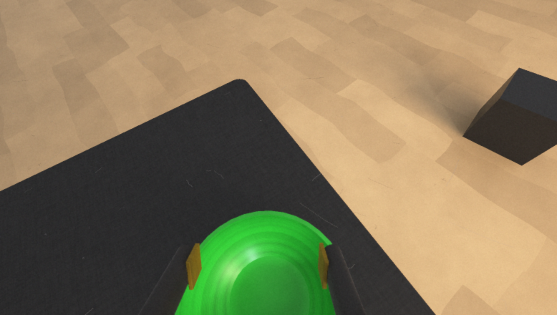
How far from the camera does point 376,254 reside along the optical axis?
200 millimetres

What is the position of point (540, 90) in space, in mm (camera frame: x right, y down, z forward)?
(223, -57, 201)

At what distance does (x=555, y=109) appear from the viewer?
19.0cm

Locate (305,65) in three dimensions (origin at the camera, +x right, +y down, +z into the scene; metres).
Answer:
(0.037, -0.126, 0.326)

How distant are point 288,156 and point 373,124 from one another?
102 millimetres

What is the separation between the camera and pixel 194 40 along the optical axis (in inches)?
14.93

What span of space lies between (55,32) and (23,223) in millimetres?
370

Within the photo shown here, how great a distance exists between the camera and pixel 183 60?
0.356 m

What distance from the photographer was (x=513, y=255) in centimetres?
19.1

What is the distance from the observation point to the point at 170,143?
0.279 metres

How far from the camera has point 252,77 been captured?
1.062 ft

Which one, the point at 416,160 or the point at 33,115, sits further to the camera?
the point at 33,115

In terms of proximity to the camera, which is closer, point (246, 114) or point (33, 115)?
point (246, 114)

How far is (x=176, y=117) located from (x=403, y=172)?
0.266m

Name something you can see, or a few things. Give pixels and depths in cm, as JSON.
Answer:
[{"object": "block", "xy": [528, 117], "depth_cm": 19.6}, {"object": "bowl", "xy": [259, 277], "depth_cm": 19.6}]

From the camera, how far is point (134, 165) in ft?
0.880

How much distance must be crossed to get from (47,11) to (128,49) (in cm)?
25.7

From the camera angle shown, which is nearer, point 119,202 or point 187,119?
point 119,202
